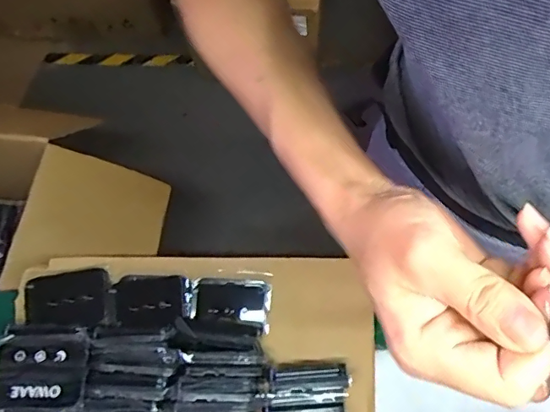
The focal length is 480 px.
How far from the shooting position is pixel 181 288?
579 millimetres

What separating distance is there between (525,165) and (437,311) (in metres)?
0.092

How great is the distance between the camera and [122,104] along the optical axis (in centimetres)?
143.3

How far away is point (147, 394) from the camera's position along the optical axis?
510 mm

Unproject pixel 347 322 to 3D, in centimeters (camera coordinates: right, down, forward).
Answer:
(8.7, 13.6, 56.2)

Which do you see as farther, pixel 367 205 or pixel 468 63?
pixel 367 205

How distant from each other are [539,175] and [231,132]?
1.484 m

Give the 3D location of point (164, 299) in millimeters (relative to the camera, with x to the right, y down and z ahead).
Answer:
(-122, 104, 576)

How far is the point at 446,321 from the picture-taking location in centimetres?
21.0

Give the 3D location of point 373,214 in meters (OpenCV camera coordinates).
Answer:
(0.050, 0.004, 0.236)

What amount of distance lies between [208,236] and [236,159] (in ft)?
0.927

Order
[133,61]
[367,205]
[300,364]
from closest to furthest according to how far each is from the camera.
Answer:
1. [367,205]
2. [300,364]
3. [133,61]

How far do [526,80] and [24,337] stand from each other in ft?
1.694

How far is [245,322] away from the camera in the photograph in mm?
555

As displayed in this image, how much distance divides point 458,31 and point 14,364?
1.674ft

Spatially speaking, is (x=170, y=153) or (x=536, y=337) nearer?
(x=536, y=337)

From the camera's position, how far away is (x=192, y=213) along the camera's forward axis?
158.2cm

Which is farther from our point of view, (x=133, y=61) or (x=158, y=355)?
(x=133, y=61)

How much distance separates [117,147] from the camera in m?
1.420

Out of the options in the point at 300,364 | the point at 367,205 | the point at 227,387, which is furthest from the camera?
the point at 300,364

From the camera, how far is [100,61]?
1662 mm

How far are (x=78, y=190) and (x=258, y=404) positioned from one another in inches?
18.91

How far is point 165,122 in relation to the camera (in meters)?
1.513
